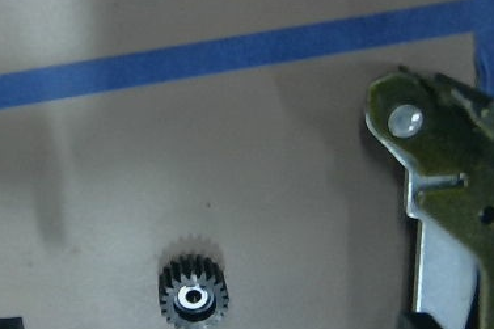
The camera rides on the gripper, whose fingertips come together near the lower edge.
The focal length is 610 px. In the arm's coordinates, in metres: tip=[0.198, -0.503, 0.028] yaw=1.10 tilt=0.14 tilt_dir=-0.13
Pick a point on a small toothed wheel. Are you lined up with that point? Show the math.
Small toothed wheel: at (191, 285)
Spot straight below the gripper: (195, 273)
Error right in the image ≈ -0.001 m
Error up in the image ≈ -0.004 m
Image right, in the arm's axes = (cos(yaw), sin(yaw)) = (cos(1.10), sin(1.10)) = (0.454, 0.891)
Image up, in the arm's axes = (-sin(yaw), cos(yaw)) = (-0.891, 0.454)
Move = error right * image right + error up * image up = -0.001 * (0.454, 0.891) + (-0.004) * (-0.891, 0.454) = (0.003, -0.003) m
Goal = tip + move = (0.198, -0.503) + (0.003, -0.003) = (0.201, -0.506) m
Length of the move = sqrt(0.003^2 + (-0.003)^2) = 0.004 m
Lined up (within 0.02 m)? 0.004 < 0.02, so yes
